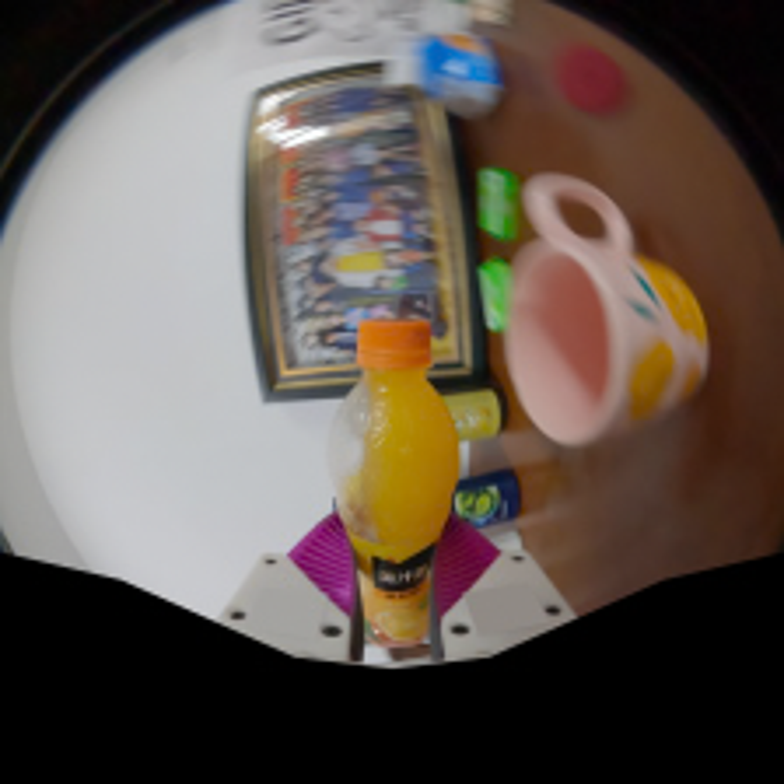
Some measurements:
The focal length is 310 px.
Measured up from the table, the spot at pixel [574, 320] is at 6.9 cm.
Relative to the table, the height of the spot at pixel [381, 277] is 14.3 cm.
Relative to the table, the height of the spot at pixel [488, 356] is 0.0 cm.
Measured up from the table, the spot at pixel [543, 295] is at 8.6 cm.
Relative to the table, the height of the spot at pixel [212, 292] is 43.5 cm.
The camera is 18.5 cm above the table.
